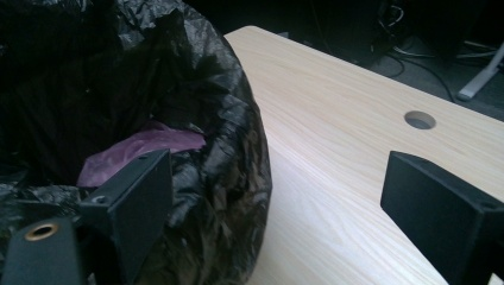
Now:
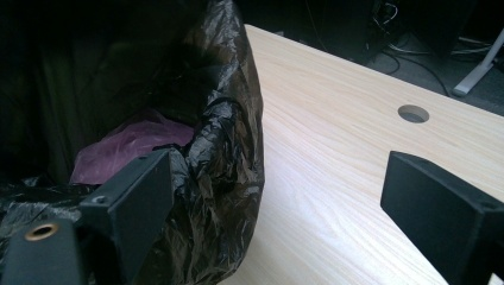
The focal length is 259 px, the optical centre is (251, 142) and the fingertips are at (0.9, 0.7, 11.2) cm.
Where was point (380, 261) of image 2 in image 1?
[385, 269]
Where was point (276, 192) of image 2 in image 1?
[282, 197]
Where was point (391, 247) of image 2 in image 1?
[397, 255]
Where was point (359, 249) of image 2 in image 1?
[364, 257]
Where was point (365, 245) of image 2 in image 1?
[371, 252]
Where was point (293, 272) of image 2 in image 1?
[299, 279]
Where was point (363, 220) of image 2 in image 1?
[368, 227]
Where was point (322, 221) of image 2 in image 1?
[328, 227]
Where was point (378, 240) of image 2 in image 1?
[384, 248]
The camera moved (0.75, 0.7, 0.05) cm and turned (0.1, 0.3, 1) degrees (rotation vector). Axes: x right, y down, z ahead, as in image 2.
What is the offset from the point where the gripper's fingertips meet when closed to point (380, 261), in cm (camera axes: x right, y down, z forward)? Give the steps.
Same point in image 1: (385, 269)
Lens distortion: small
Without the rotation = (385, 269) rotated by (-0.1, -0.3, -1) degrees = (386, 267)
Disparity in x = 386 - 380 = 6 px, too small to triangulate
Estimated depth ≈ 29.0 cm
Right of the camera ≈ 14.6 cm
Down from the camera ≈ 13.5 cm
From the fingertips = (right, down, depth) - fingertips = (14.6, 13.5, 29.0) - (0.9, 0.7, 11.2) = (13.7, 12.8, 17.8) cm
Between the fingers? no
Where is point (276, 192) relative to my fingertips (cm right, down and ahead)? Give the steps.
Same point in image 1: (282, 197)
Lens distortion: small
Without the rotation = (282, 197) rotated by (-0.1, -0.3, -1) degrees = (282, 197)
Disparity in x = 282 - 276 = 6 px, too small to triangulate
Estimated depth ≈ 36.0 cm
Right of the camera ≈ 3.4 cm
Down from the camera ≈ 7.1 cm
From the fingertips = (right, down, depth) - fingertips = (3.4, 7.1, 36.0) - (0.9, 0.7, 11.2) = (2.5, 6.4, 24.8) cm
Between the fingers? no
